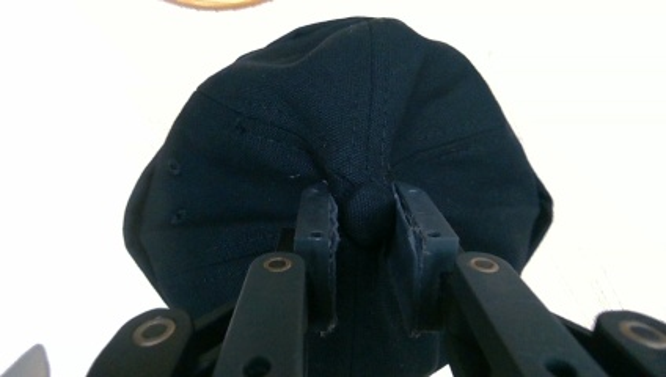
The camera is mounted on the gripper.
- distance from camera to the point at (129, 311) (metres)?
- It's roughly 0.19 m from the lens.
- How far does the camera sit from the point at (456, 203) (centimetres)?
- Depth: 12 cm.
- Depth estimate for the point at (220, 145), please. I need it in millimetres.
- About 123 mm from the camera.
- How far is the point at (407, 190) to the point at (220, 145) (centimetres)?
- I get 7 cm.
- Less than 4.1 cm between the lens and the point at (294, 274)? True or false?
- False
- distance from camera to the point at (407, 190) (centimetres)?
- Approximately 10 cm.
